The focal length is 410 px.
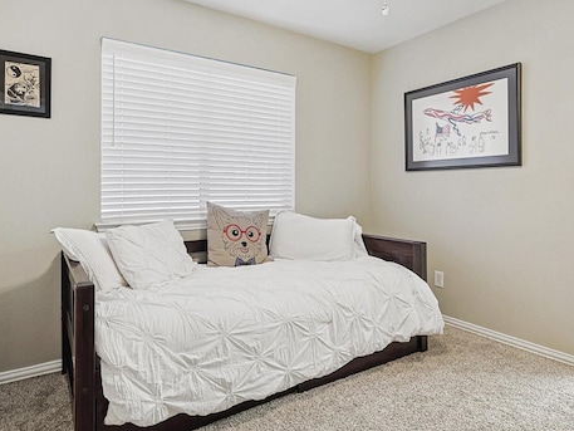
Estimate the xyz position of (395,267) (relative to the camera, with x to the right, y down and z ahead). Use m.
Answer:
(0.69, 0.32, 2.60)

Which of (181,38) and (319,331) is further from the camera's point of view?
(181,38)

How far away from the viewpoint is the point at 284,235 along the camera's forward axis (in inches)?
120

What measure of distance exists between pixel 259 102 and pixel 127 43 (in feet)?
3.38

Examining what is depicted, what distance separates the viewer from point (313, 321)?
206 cm

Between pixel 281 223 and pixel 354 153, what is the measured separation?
44.5 inches

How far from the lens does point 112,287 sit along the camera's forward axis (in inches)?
81.8

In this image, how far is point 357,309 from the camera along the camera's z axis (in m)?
2.23

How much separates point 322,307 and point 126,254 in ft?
3.49

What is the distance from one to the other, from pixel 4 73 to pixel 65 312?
136 cm

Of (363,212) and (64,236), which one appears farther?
(363,212)

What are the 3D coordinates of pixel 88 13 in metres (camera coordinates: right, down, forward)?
(-1.21, -1.24, 2.47)

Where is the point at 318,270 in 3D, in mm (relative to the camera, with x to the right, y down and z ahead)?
(196, 339, 2542)

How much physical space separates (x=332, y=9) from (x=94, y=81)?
169 cm

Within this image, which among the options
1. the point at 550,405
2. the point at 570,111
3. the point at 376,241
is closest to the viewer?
the point at 550,405

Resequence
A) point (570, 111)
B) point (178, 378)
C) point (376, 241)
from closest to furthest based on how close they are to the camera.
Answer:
point (178, 378)
point (570, 111)
point (376, 241)

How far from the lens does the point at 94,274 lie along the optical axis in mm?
2035

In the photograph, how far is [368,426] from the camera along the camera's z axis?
186cm

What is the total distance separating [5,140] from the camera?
2263 mm

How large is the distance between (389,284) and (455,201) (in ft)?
3.69

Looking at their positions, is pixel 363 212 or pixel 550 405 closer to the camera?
pixel 550 405

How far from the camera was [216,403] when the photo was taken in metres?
1.76

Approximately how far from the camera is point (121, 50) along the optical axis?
8.49ft
